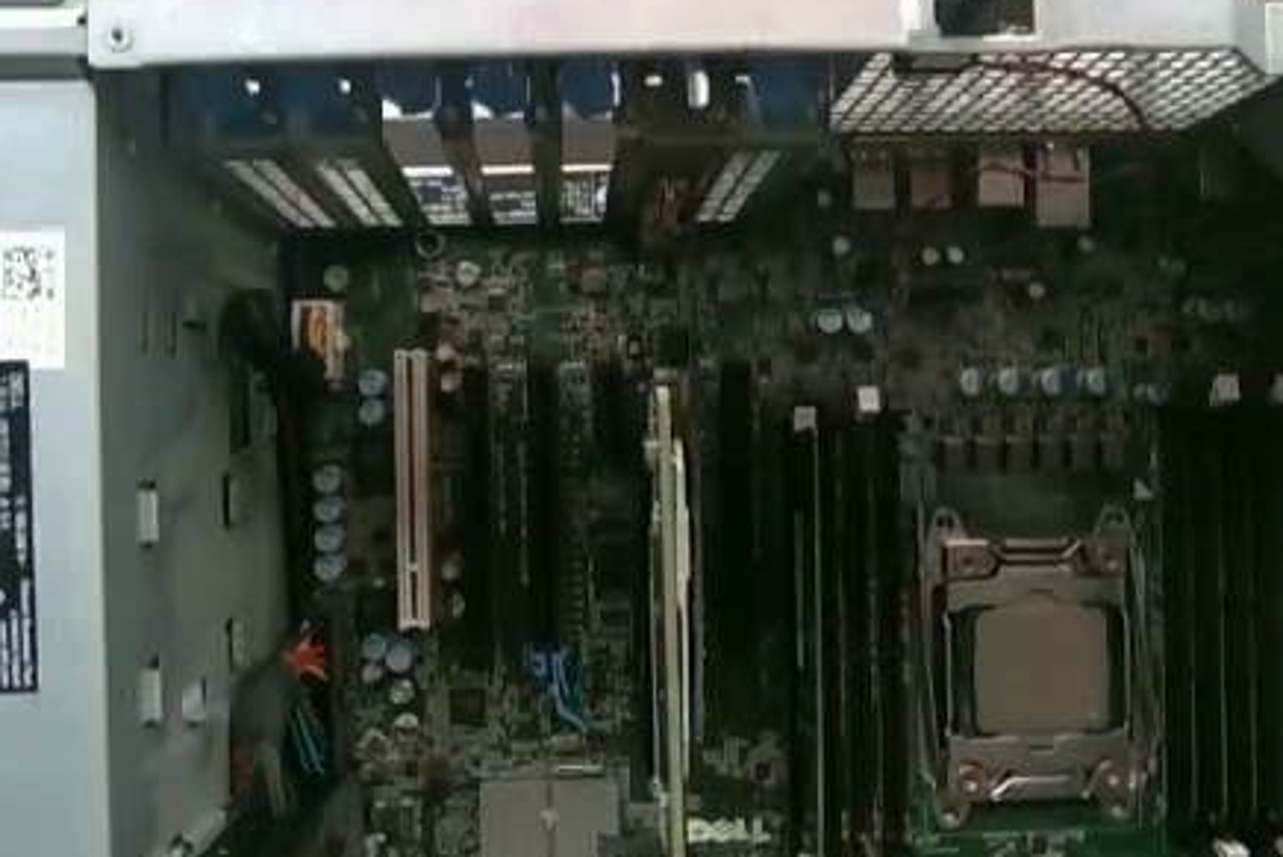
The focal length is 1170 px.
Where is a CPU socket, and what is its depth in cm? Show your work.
Pixel: (1034, 637)
Endpoints: (1033, 540), (1040, 799)
Size in the image = √((1040 - 1033)² + (799 - 540)²) = 259 px
Real size ≈ 8.3 cm
Depth = focal length · real size / size in the image = 1170 · 8.3 / 259 = 37.5 cm
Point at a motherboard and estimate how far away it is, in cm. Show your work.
Pixel: (754, 561)
Endpoints: (307, 628), (1272, 603)
Size in the image = √((1272 - 307)² + (628 - 603)²) = 965 px
Real size ≈ 30.9 cm
Depth = focal length · real size / size in the image = 1170 · 30.9 / 965 = 37.5 cm
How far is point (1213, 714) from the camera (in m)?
0.377
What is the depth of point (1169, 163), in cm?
36.7
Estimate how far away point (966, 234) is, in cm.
37.5
